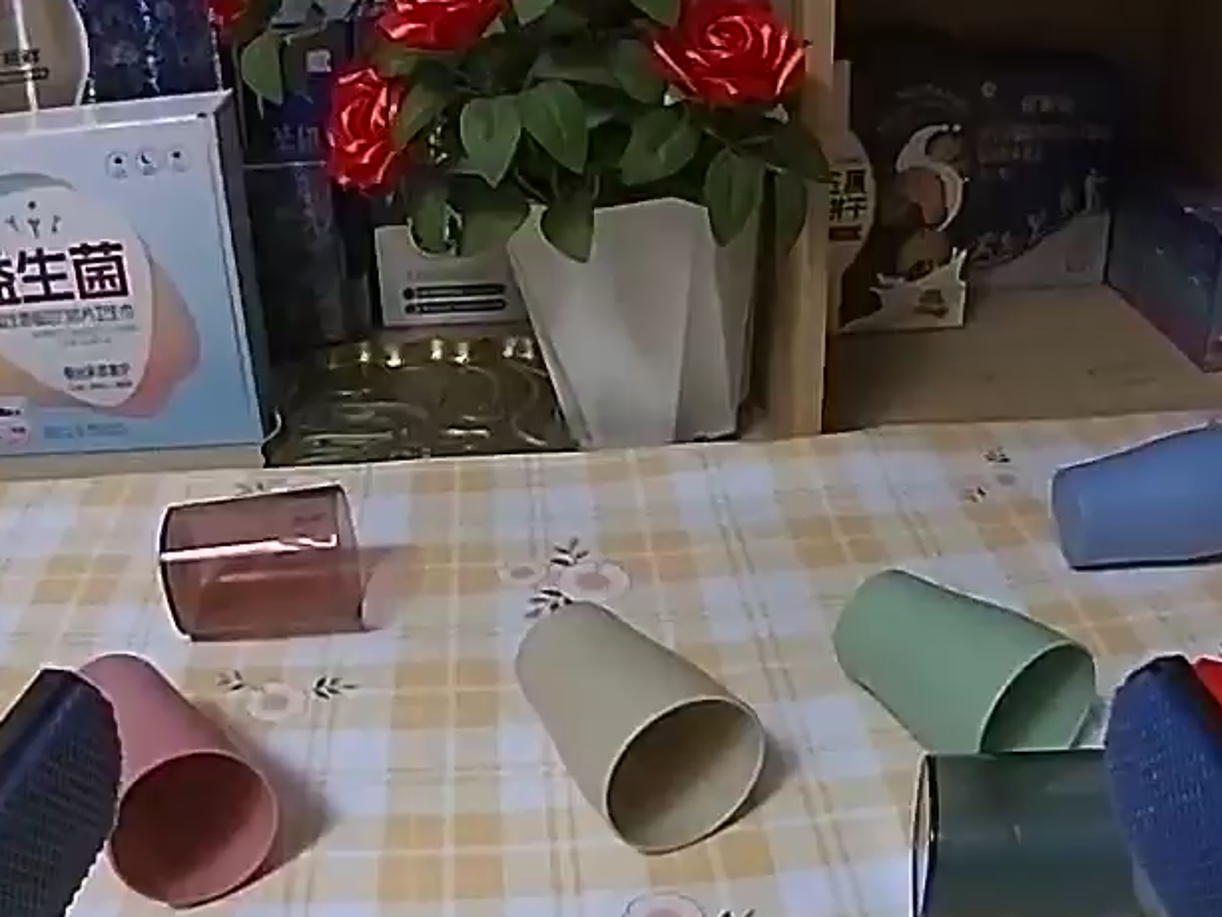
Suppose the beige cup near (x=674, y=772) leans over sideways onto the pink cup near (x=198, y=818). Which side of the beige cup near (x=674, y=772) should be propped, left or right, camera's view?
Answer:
Left.
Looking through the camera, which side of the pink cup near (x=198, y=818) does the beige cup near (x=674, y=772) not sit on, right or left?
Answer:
Left.
